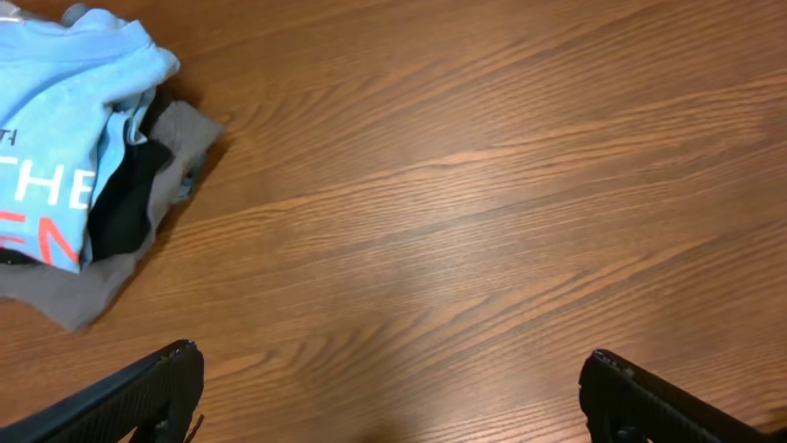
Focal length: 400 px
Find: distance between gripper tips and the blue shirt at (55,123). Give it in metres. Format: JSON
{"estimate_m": 0.387}
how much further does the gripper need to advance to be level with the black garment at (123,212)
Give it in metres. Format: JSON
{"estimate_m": 0.276}
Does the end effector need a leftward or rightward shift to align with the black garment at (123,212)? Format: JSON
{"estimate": "left"}
